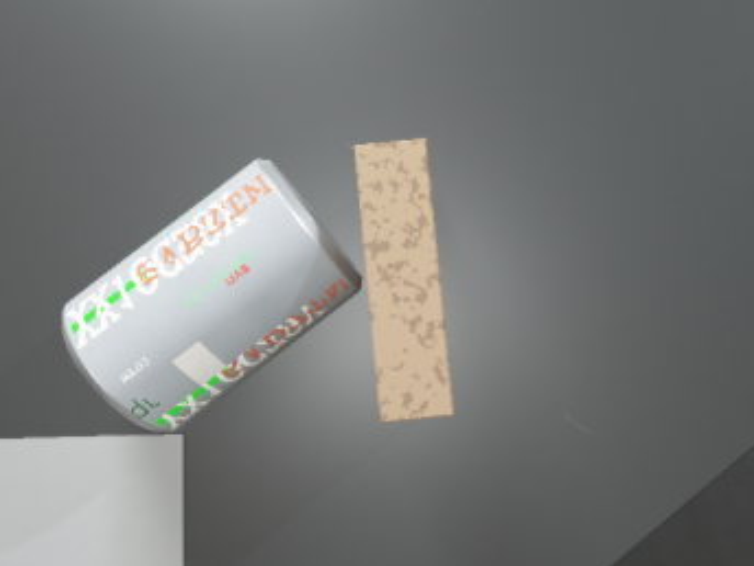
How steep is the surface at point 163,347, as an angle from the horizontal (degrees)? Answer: 17°
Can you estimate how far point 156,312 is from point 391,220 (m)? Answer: 0.100 m
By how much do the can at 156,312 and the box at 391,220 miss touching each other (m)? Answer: 0.006 m
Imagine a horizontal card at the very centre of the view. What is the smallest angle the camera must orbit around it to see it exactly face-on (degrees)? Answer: 6°
